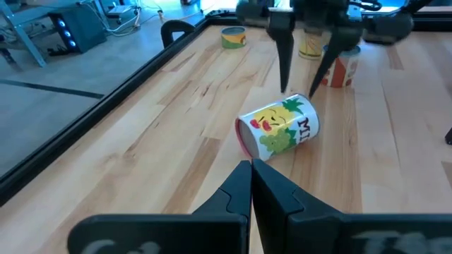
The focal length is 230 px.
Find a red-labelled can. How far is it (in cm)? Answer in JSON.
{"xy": [337, 78], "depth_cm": 38.7}
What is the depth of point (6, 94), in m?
2.345
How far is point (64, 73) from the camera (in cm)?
259.5
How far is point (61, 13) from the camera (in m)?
2.763
